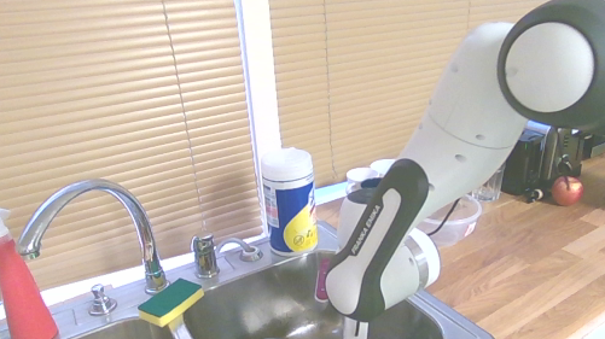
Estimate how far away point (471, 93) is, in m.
0.50
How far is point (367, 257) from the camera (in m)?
0.61
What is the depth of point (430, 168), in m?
0.55
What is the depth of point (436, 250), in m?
0.70
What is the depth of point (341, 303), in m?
0.65
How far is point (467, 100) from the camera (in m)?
0.50
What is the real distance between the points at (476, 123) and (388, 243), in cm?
17.7
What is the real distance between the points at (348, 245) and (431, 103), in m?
0.29
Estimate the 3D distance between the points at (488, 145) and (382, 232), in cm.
16.2
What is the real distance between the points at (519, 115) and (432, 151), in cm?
9.9
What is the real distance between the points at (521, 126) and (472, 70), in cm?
8.4
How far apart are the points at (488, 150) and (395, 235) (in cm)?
14.6
